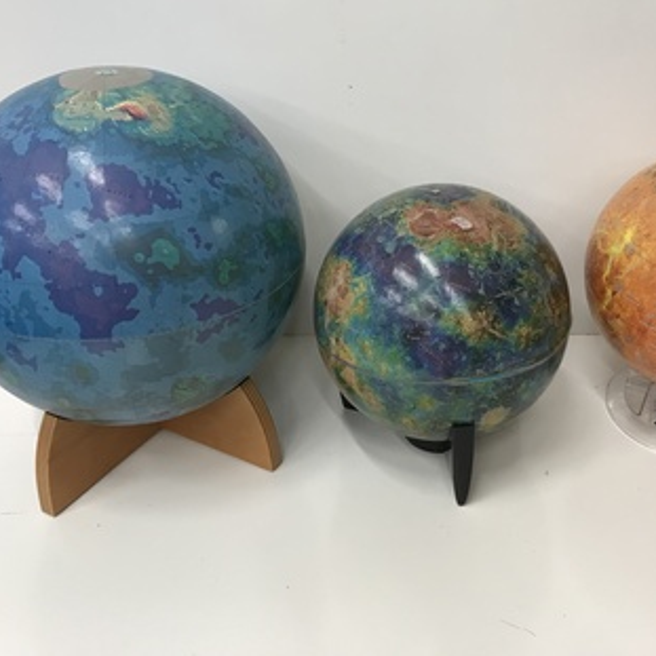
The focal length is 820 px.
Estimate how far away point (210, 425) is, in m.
0.988
